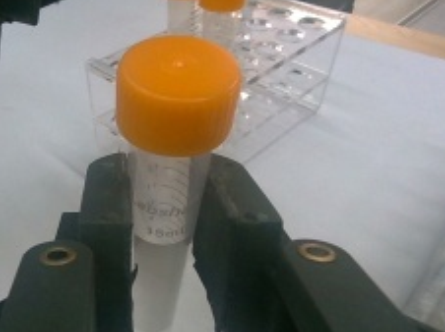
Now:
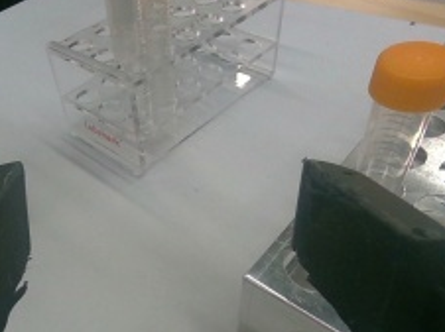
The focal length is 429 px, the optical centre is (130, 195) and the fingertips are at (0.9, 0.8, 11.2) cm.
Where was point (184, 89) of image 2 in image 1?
[233, 121]
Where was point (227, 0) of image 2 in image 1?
[282, 28]
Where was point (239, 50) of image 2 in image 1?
[287, 81]
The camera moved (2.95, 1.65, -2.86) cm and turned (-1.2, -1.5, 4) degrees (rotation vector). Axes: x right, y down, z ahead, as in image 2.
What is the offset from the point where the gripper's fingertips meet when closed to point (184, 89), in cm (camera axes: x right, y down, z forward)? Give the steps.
Match in image 1: (233, 121)
Lens distortion: small
Without the rotation = (233, 121) rotated by (1.2, 1.5, -4) degrees = (240, 104)
Shift in x = 240 − 184 = 56 px
Pixels from centre = 240 − 130 = 110 px
Depth = (focal length × move right − pixels from centre × move ahead) / shift = (429 × 2.95 − 110 × (-2.86)) / 56 = (1265.55 − (-314.6)) / 56 = 1580.15 / 56 = 28.2 cm
Right of the camera = (x − centre x) × depth / focal length = (184 − 130) × 28.2 / 429 = 3.5 cm
Down from the camera = (y − centre y) × depth / focal length = (89 − 195) × 28.2 / 429 = -7.0 cm
Offset = (right, down, depth) − fingertips = (3.5, -7.0, 28.2) − (0.9, 0.8, 11.2) = (2.6, -7.8, 17.0) cm
Between the fingers? no
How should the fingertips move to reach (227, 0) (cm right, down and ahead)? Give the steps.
Match in image 1: (282, 28)
Lens distortion: small
Without the rotation = (282, 28) rotated by (1.2, 1.5, -4) degrees = (284, 5)
Shift in x = 284 − 227 = 57 px
Pixels from centre = 284 − 130 = 154 px
Depth = (focal length × move right − pixels from centre × move ahead) / shift = (429 × 2.95 − 154 × (-2.86)) / 57 = (1265.55 − (-440.44)) / 57 = 1705.99 / 57 = 29.9 cm
Right of the camera ≈ 6.8 cm
Down from the camera ≈ -13.8 cm
Offset = (right, down, depth) − fingertips = (6.8, -13.8, 29.9) − (0.9, 0.8, 11.2) = (5.9, -14.6, 18.7) cm
Between the fingers? no
